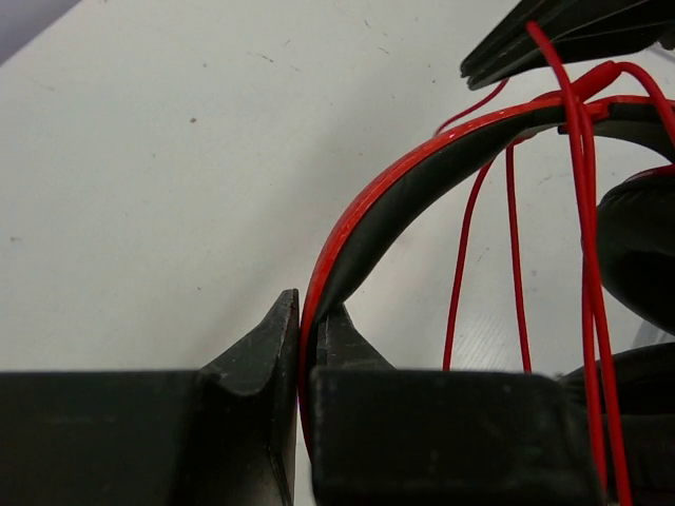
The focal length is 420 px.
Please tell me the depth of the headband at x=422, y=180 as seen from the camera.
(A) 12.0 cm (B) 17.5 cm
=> (A)
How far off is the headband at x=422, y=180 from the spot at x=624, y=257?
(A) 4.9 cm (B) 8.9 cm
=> (B)
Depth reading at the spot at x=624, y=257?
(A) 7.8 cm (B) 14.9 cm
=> (B)
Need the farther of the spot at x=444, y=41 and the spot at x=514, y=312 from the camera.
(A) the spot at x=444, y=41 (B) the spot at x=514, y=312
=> (A)
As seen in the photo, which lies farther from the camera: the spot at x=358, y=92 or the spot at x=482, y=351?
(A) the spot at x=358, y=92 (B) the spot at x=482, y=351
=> (A)
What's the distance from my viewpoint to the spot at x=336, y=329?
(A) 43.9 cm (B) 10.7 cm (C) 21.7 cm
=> (B)
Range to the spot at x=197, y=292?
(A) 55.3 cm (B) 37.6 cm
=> (B)
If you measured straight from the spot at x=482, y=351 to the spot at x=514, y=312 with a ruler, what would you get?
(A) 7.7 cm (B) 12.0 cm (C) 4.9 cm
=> (C)
